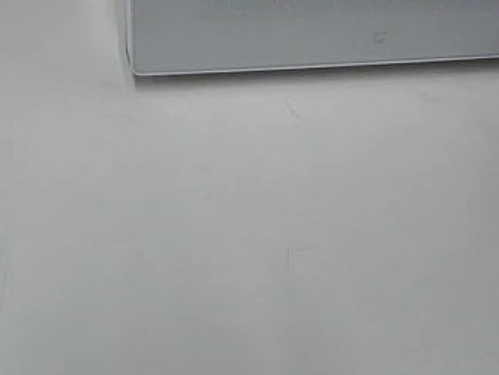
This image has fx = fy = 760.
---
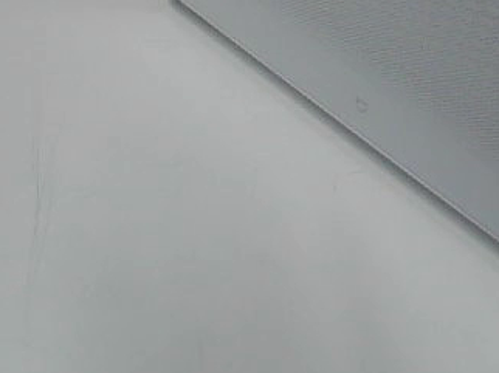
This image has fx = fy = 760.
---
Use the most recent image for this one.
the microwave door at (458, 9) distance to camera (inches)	13.7
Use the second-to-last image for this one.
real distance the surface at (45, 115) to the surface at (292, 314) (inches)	8.6
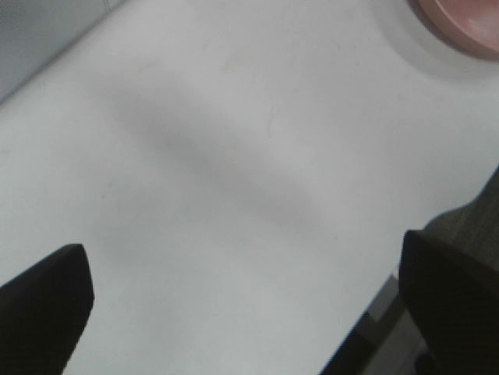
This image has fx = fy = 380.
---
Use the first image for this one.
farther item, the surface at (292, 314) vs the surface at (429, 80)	surface at (429, 80)
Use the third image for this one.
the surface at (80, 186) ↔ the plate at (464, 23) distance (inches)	15.0
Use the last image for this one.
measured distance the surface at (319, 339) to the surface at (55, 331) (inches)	9.9
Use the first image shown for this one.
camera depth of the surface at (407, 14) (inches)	21.0
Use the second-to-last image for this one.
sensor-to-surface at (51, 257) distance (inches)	16.2
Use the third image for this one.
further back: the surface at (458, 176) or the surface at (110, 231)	surface at (458, 176)
